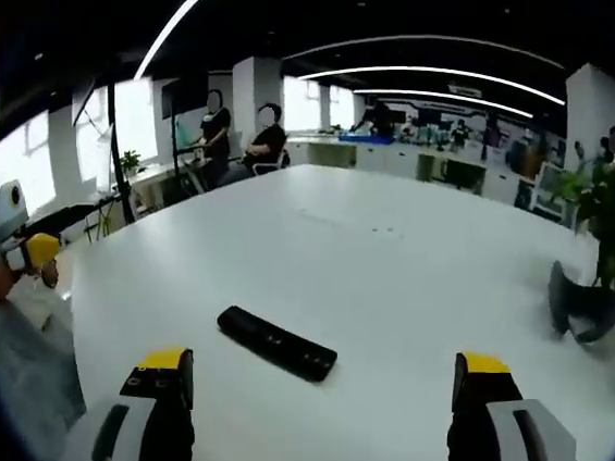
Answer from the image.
- camera range gap the spot at x=299, y=221 over the spot at x=223, y=397: 14in
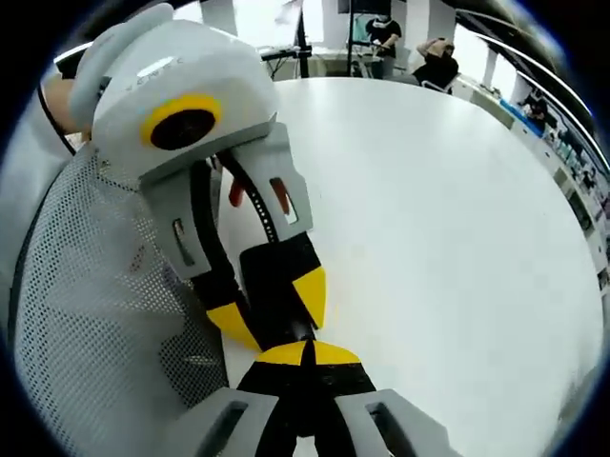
- camera range gap the spot at x=298, y=126 over the spot at x=306, y=303: 7in
